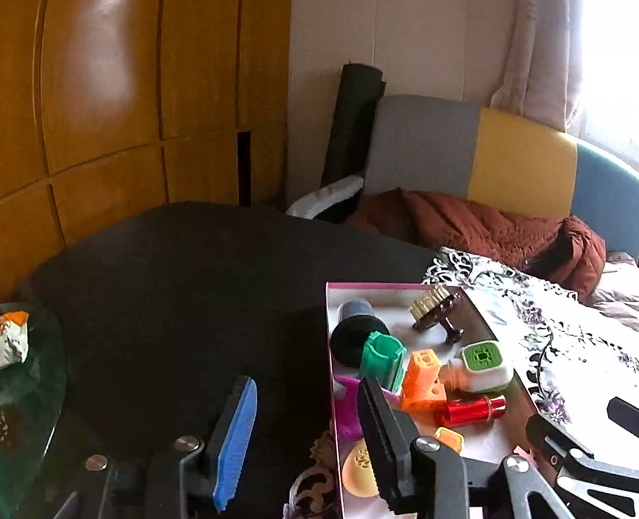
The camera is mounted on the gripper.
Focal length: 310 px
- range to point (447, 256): 20.0 inches
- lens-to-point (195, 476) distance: 2.4 inches
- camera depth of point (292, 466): 7.8 inches
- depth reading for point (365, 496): 6.3 inches
